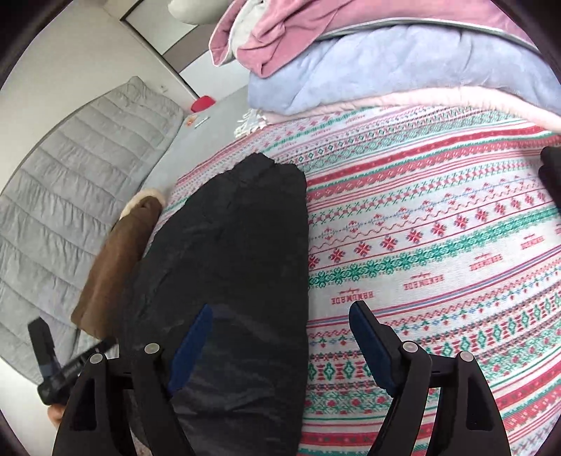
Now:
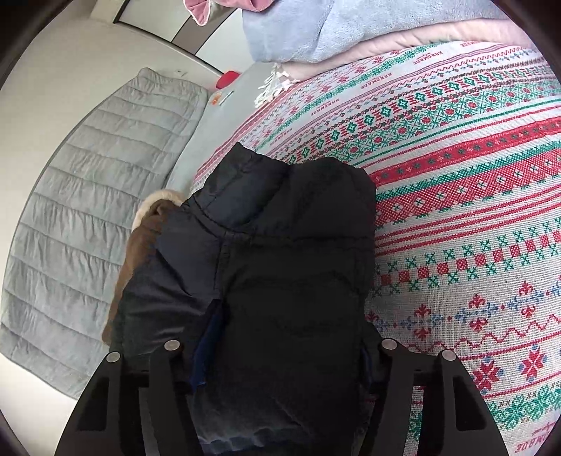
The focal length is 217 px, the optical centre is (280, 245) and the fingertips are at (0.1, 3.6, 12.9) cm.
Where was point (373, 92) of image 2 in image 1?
[317, 139]
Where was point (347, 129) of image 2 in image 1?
[298, 159]
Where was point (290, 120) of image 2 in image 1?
[263, 151]
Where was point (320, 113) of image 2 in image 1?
[283, 149]
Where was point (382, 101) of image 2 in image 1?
[320, 145]
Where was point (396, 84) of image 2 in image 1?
[331, 135]
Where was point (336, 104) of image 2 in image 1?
[294, 145]
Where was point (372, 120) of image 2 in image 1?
[312, 155]
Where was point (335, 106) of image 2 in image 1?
[293, 146]
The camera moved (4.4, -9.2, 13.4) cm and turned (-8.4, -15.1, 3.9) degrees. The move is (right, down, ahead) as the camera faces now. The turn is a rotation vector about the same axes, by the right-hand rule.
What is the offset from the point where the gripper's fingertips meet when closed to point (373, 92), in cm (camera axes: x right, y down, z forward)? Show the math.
Same point in image 1: (317, 139)
Lens distortion: too large to triangulate
Depth by eye ~ 16.3 cm
Right of the camera ~ 9.4 cm
Down from the camera ~ -15.3 cm
Offset = (right, down, depth) - fingertips = (9.4, -15.3, 16.3) - (0.1, 3.6, 12.9) = (9.3, -18.9, 3.4) cm
Between the fingers? no
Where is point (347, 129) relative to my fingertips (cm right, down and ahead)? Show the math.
Same point in image 1: (298, 159)
Lens distortion: too large to triangulate
Depth by eye ~ 18.0 cm
Right of the camera ~ 6.5 cm
Down from the camera ~ -11.1 cm
Offset = (right, down, depth) - fingertips = (6.5, -11.1, 18.0) - (0.1, 3.6, 12.9) = (6.4, -14.7, 5.1) cm
Between the fingers? no
